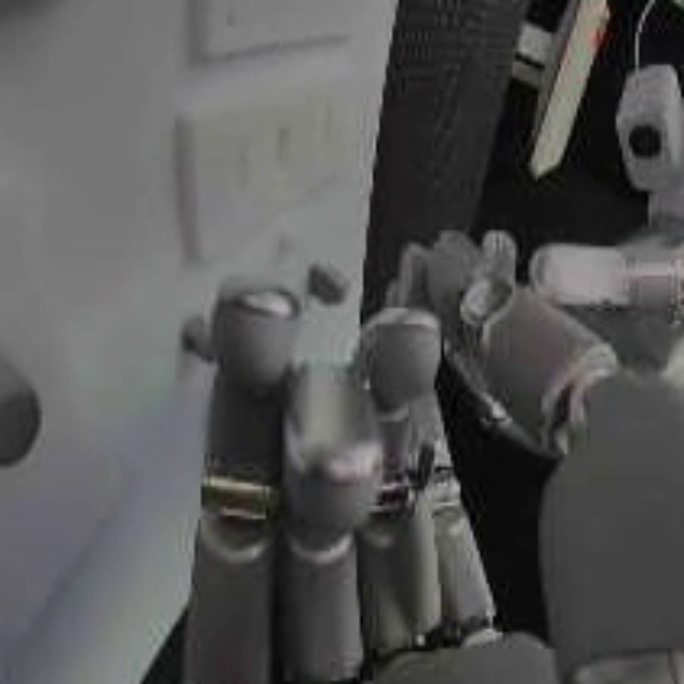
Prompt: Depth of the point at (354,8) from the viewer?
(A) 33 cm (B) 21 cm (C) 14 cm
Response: (B)

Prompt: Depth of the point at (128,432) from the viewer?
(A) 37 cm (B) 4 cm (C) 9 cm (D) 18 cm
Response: (D)

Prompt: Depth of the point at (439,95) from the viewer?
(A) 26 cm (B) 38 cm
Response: (B)

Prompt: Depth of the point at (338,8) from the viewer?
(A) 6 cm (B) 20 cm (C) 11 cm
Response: (B)

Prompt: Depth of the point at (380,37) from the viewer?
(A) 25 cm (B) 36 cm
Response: (A)

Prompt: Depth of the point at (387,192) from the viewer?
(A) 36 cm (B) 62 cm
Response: (A)

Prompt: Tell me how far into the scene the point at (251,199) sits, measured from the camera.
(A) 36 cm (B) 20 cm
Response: (B)

